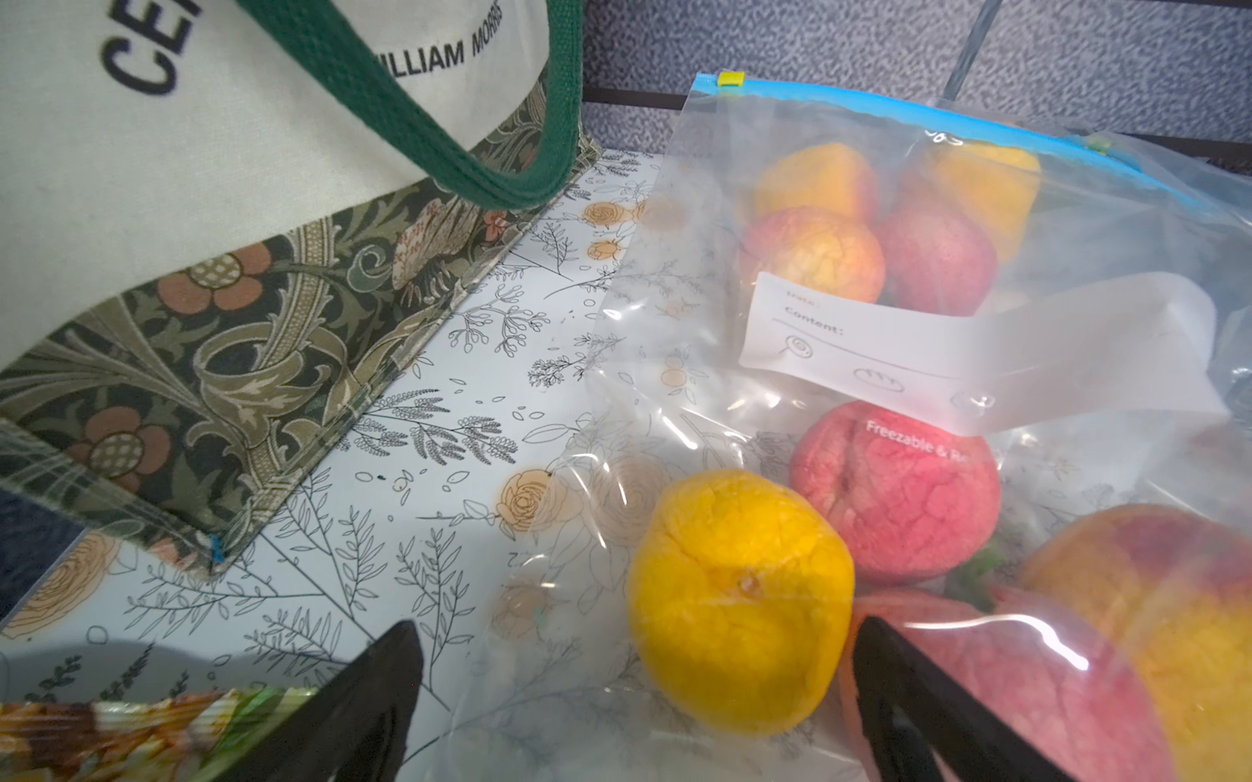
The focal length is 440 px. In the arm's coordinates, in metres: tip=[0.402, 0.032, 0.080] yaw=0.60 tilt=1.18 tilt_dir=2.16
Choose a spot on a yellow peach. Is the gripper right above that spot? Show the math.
Yellow peach: at (739, 602)
Going straight down, the gripper lands at: (631, 657)
Gap right in the picture: about 0.026 m
Gap up in the picture: about 0.008 m
Picture right, in the arm's axes = (cos(yaw), sin(yaw)) = (cos(0.60), sin(0.60)) = (0.825, 0.565)
Picture up, in the arm's axes = (-sin(yaw), cos(yaw)) = (-0.565, 0.825)
Move = gap right * picture right + gap up * picture up = 0.026 * (0.825, 0.565) + 0.008 * (-0.565, 0.825) = (0.017, 0.021) m
Target = tip + move = (0.402, 0.032) + (0.017, 0.021) = (0.419, 0.053) m
Length of the move = sqrt(0.017^2 + 0.021^2) = 0.027 m
Lined up (within 0.02 m)? 0.027 >= 0.02, so no
